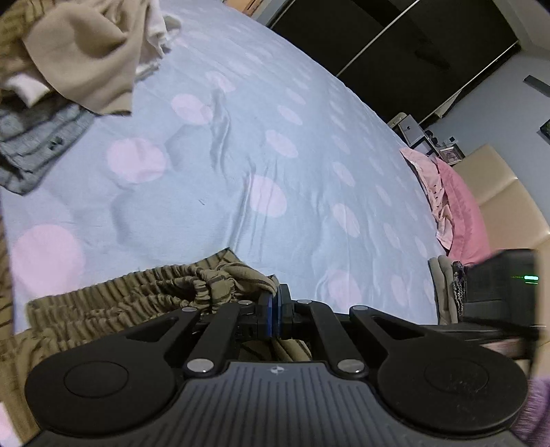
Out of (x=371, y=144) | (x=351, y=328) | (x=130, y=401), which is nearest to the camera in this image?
(x=130, y=401)

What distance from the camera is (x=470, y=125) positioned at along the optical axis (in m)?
1.52

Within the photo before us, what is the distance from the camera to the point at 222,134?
0.34m

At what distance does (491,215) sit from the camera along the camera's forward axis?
104.1cm

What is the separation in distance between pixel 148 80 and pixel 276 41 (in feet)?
2.85

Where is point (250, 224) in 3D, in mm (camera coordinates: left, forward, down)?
(32, 294, -4)

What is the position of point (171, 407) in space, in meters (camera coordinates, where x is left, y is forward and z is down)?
(0.023, 0.042, 0.039)

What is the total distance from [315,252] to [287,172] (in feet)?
0.44

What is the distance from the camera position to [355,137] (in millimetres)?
732

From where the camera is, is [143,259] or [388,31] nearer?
[143,259]

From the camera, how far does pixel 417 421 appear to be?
0.117 feet

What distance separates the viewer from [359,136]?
76.9 cm

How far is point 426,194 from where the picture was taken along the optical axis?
1003 millimetres

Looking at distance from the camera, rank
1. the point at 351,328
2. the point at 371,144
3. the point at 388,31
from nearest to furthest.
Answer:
the point at 351,328 < the point at 371,144 < the point at 388,31

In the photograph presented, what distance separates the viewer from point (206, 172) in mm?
292

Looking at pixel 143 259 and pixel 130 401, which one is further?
pixel 143 259

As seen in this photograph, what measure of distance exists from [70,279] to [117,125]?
7.31 inches

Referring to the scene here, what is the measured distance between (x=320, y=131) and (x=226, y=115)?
0.910 ft

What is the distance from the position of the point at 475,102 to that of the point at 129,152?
8.201 ft

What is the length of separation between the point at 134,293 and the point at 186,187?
0.450ft

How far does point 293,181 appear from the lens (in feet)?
1.29

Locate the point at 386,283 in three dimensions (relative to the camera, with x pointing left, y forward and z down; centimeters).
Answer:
(-19.1, 41.9, 9.8)

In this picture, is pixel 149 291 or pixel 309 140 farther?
pixel 309 140
